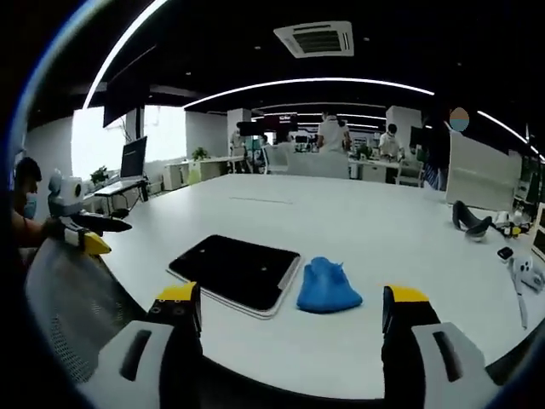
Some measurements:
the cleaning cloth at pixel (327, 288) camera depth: 23.2 cm
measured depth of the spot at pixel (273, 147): 248.4 cm
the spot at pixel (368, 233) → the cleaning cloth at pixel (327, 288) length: 25.7 cm
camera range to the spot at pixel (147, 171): 383.5 cm
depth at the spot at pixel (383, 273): 27.4 cm
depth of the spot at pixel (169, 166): 407.3 cm
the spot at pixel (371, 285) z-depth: 25.0 cm
